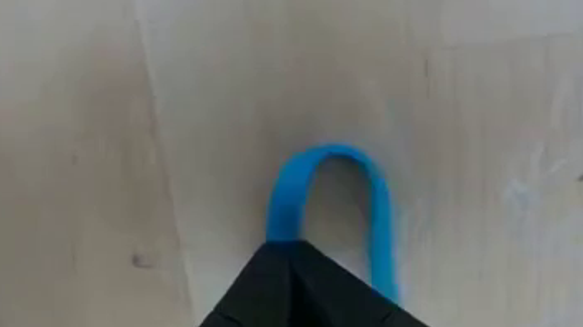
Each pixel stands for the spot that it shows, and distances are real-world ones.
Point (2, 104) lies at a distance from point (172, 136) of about 0.033 m.
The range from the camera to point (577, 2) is 0.090 m.
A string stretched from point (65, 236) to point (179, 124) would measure 0.035 m.
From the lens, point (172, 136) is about 0.097 m away.
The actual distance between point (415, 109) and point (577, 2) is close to 0.030 m.
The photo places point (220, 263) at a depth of 0.107 m.
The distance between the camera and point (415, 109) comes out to 0.096 m.
